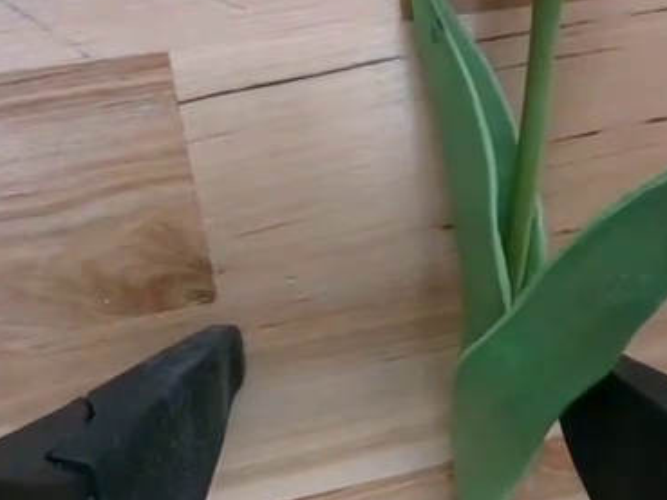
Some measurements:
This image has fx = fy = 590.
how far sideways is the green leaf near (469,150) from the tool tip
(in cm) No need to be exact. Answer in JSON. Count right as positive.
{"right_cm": 1}

